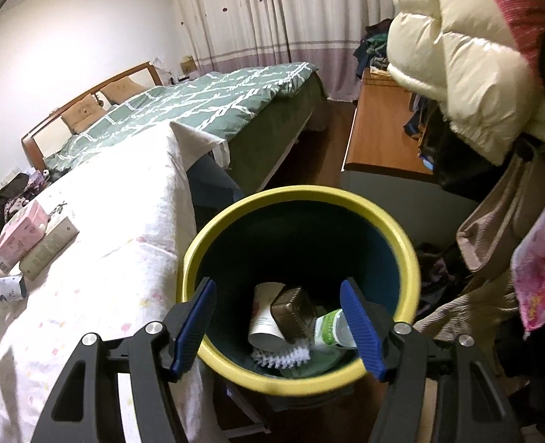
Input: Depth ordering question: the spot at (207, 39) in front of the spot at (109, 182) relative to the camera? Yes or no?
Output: No
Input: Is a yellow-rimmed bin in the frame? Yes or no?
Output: Yes
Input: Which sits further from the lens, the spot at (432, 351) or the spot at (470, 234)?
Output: The spot at (470, 234)
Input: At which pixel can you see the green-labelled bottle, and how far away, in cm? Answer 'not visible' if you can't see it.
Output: (329, 327), 26.9 centimeters
